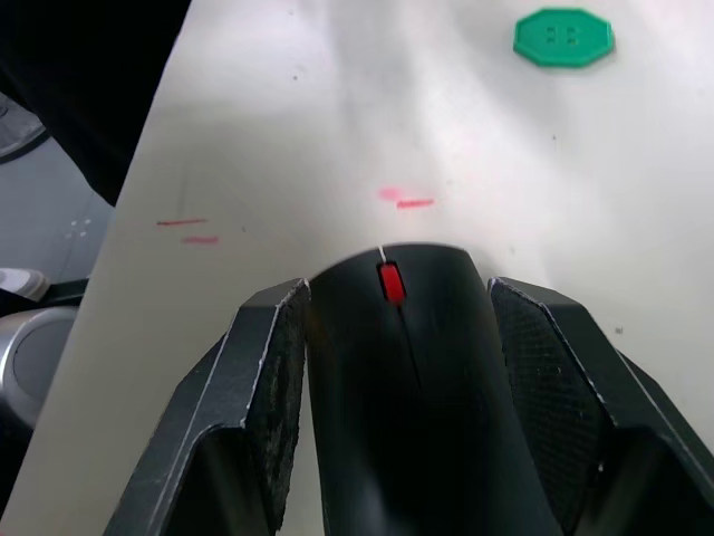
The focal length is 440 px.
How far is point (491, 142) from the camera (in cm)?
18.5
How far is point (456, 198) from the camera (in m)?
0.17
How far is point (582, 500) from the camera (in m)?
0.06
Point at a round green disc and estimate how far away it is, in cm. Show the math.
Pixel: (556, 38)
Endpoints: (515, 34), (613, 40)
Size in the image = √((613 - 515)² + (40 - 34)²) = 98 px
Actual size ≈ 4.4 cm
Depth = focal length · actual size / size in the image = 440 · 4.4 / 98 = 19.8 cm
